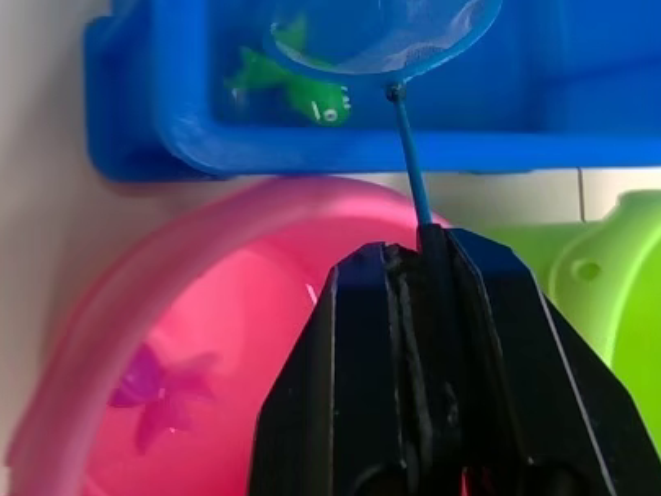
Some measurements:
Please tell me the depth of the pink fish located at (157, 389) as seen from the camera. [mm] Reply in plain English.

From the lens, the pink fish located at (157, 389) is about 192 mm away.

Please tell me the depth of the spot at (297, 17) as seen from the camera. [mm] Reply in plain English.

From the lens, the spot at (297, 17) is about 184 mm away.

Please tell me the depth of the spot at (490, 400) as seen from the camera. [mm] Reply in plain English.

From the lens, the spot at (490, 400) is about 62 mm away.

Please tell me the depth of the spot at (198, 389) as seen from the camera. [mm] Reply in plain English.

From the lens, the spot at (198, 389) is about 197 mm away.

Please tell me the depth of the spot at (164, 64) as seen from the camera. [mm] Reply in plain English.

From the lens, the spot at (164, 64) is about 129 mm away.

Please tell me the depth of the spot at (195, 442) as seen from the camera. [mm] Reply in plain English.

From the lens, the spot at (195, 442) is about 197 mm away.

